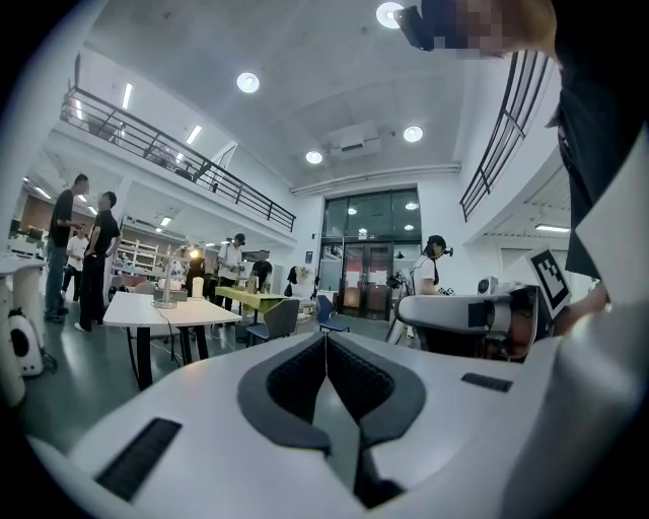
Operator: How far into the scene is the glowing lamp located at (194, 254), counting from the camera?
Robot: Roughly 32.6 inches from the viewpoint.
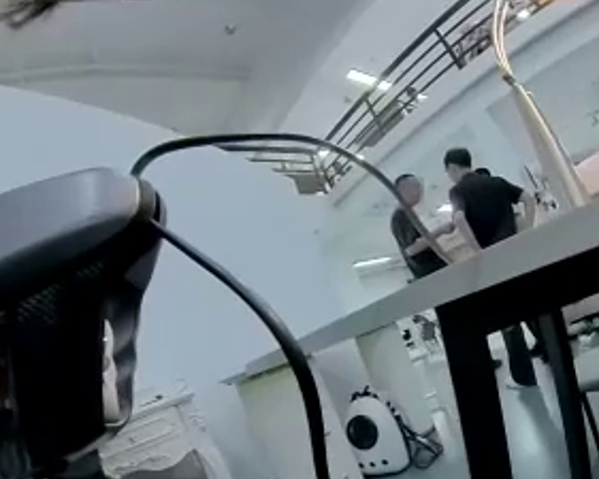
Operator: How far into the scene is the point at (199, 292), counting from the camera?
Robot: Roughly 72.6 inches from the viewpoint.
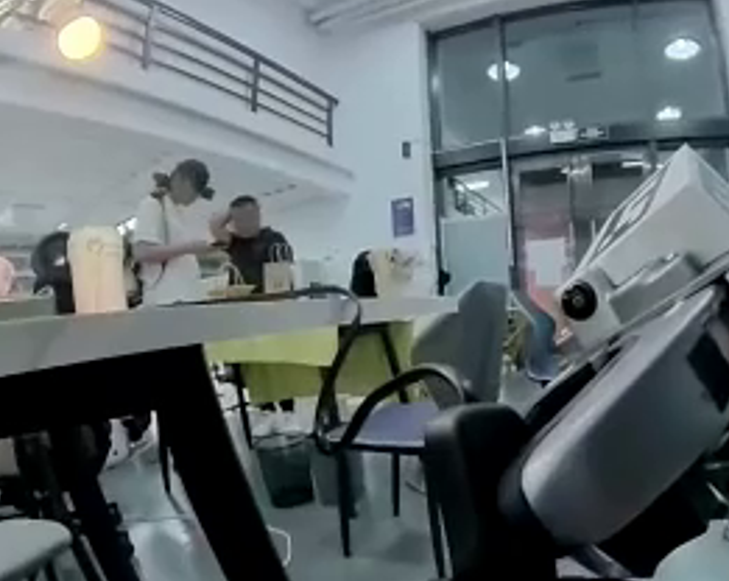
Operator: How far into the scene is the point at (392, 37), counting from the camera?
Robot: Roughly 204.2 inches from the viewpoint.
